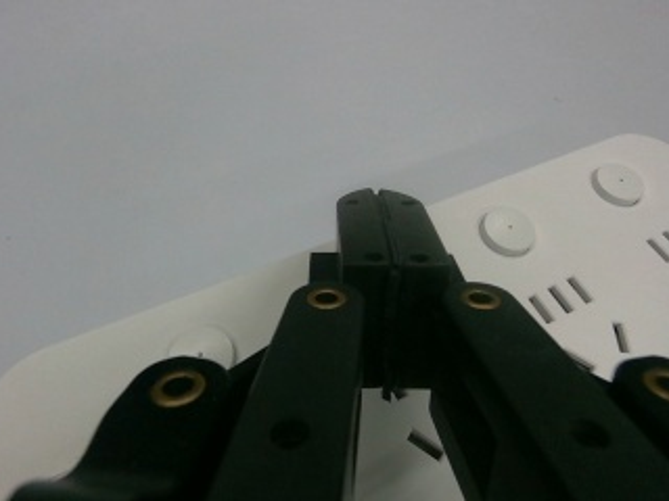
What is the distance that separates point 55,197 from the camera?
0.540ft

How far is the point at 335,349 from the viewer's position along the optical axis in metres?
0.065

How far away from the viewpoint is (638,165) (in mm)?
141

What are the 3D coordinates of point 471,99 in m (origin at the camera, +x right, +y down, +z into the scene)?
(0.062, -0.069, 0.205)

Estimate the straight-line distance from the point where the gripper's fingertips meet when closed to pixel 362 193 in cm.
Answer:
1.8

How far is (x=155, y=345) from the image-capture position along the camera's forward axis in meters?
0.102

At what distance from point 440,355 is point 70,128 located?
176mm

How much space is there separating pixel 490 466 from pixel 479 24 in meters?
0.240

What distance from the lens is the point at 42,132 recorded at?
0.596 feet

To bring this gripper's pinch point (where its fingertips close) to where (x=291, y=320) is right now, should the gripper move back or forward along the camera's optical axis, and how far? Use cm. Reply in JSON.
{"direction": "back", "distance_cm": 4.0}

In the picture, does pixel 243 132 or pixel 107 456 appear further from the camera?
pixel 243 132

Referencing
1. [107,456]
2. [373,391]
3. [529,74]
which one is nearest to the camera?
[107,456]

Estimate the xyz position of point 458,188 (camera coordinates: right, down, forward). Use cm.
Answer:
(4.8, -2.4, 17.5)

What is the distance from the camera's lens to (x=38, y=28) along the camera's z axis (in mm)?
219

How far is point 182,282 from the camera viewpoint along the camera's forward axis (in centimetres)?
14.7

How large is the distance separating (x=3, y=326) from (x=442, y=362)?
0.132 meters

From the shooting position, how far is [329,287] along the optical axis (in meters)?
0.079

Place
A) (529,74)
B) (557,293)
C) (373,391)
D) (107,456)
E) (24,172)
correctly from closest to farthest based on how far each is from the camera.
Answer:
(107,456)
(373,391)
(557,293)
(24,172)
(529,74)

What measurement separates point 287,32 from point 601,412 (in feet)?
0.733

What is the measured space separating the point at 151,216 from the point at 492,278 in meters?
0.117

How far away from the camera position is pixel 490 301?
0.077 m

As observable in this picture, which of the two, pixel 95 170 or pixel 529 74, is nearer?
pixel 95 170

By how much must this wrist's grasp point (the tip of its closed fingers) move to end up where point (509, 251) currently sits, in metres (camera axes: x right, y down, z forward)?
(0.034, -0.002, 0.008)

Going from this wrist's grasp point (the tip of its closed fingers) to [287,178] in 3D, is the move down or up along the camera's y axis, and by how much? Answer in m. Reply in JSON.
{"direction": "up", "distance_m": 0.030}

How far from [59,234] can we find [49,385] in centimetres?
7.6

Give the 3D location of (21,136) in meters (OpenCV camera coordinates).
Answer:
(-0.123, -0.045, 0.180)

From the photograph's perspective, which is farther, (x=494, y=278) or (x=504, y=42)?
(x=504, y=42)
